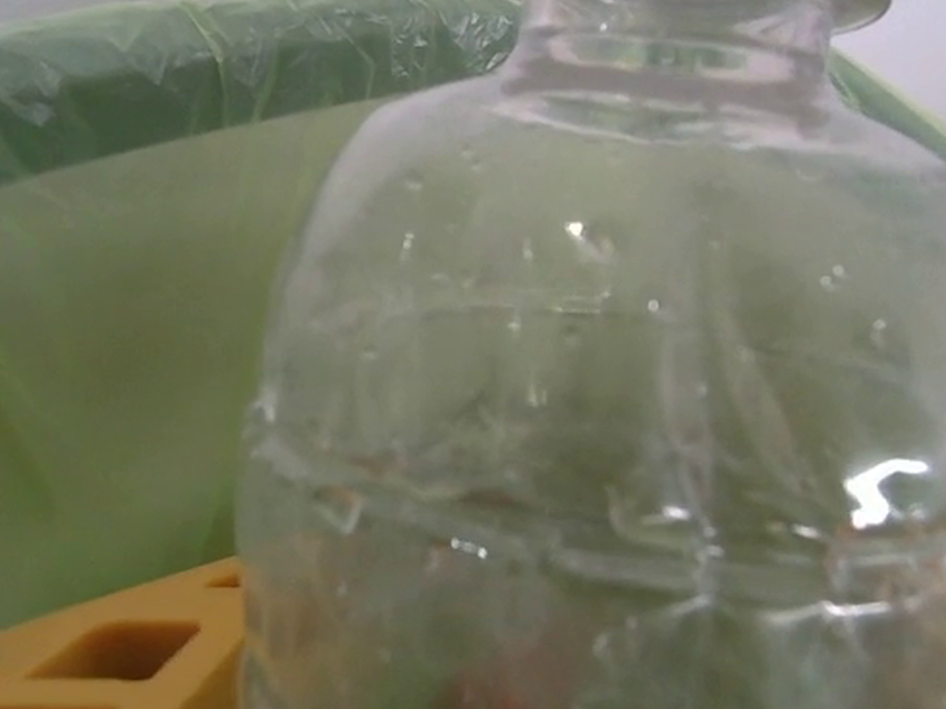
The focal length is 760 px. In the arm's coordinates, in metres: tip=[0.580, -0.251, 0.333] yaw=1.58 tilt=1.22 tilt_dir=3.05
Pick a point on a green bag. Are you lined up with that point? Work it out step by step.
Green bag: at (134, 294)
Where the gripper would land if lowered vertically: (576, 563)
Gap right in the image: about -0.086 m
Gap up in the image: about 0.071 m
Image right, in the arm's axes = (cos(yaw), sin(yaw)) = (cos(1.58), sin(1.58)) = (-0.009, 1.000)
Image up, in the arm's axes = (-sin(yaw), cos(yaw)) = (-1.000, -0.009)
Move = gap right * image right + gap up * image up = -0.086 * (-0.009, 1.000) + 0.071 * (-1.000, -0.009) = (-0.070, -0.087) m
New position = tip + move = (0.580, -0.251) + (-0.070, -0.087) = (0.510, -0.338) m
Distance to move = sqrt((-0.070)^2 + (-0.087)^2) = 0.112 m
Lined up (within 0.02 m)? 0.112 >= 0.02, so no
